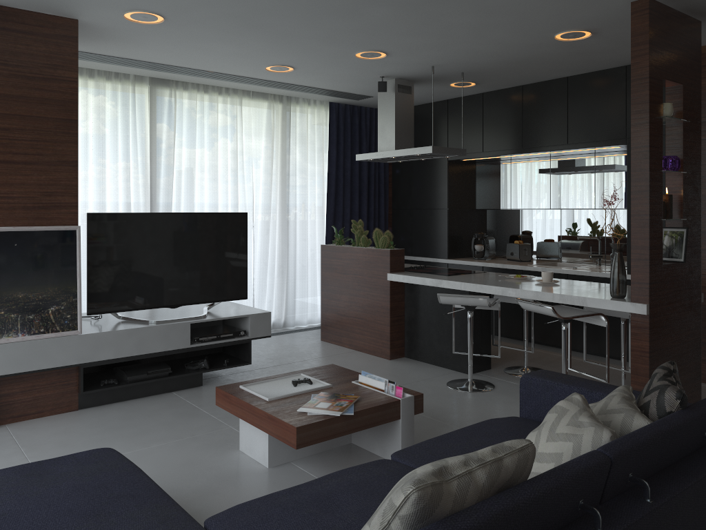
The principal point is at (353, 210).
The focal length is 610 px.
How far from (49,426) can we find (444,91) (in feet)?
15.2

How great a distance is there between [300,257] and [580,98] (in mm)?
3356

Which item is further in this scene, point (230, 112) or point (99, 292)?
point (230, 112)

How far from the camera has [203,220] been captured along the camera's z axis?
4.69 meters

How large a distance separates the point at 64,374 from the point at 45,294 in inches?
21.3

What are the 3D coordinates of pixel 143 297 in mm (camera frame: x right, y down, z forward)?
(-1515, 624, 4396)

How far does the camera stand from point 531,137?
235 inches

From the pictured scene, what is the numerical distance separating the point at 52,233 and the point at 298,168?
332 cm

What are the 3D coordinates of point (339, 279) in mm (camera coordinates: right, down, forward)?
(-130, 661, 5876)

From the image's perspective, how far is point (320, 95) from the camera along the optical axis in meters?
6.61

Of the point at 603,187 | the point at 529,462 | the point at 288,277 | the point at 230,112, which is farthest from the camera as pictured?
the point at 288,277

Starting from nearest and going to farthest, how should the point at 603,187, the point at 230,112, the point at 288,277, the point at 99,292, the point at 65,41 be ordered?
the point at 65,41 < the point at 99,292 < the point at 603,187 < the point at 230,112 < the point at 288,277

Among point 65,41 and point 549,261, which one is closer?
point 65,41

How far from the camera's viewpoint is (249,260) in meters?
6.43

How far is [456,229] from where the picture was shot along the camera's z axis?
272 inches

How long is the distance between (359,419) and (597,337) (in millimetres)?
3289

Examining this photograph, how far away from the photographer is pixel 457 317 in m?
4.94

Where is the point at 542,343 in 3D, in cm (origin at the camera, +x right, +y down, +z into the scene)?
(184, 129, 591)

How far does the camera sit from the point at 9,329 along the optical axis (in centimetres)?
370

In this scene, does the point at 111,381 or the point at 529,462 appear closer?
the point at 529,462

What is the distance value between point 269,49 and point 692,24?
294 cm

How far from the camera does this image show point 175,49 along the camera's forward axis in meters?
4.71

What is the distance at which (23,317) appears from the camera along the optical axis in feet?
12.3
